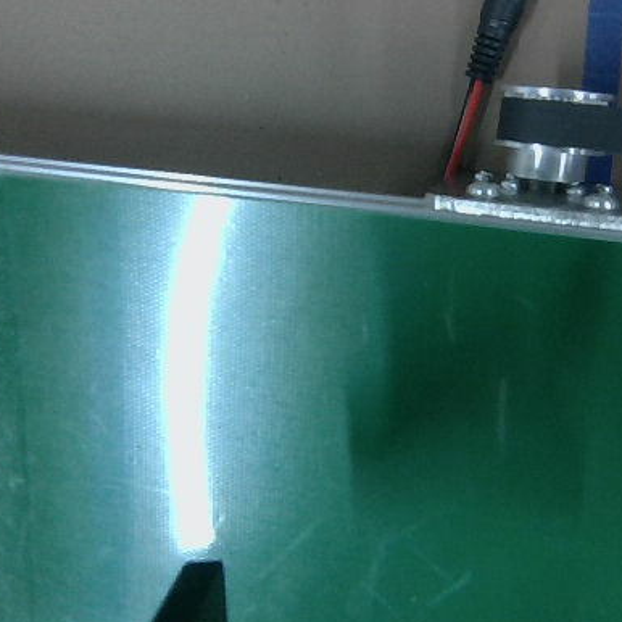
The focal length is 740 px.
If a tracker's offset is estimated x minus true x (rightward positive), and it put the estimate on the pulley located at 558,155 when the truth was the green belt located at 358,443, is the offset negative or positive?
positive
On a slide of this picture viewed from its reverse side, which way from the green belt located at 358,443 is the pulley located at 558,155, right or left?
left
